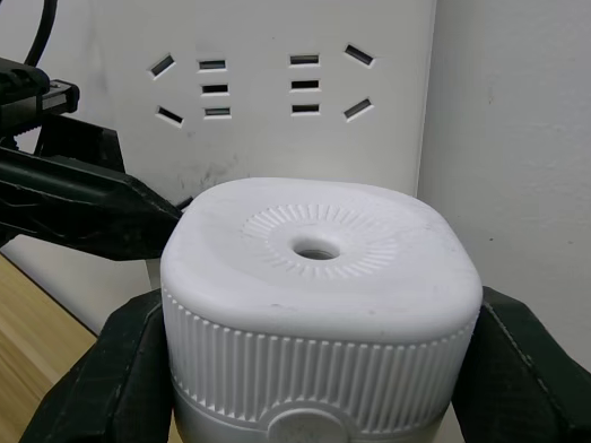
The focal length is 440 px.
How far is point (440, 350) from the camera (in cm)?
6.8
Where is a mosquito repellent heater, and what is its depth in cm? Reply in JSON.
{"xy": [319, 306], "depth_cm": 6.6}
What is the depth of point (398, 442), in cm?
7.4
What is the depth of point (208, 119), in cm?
12.2
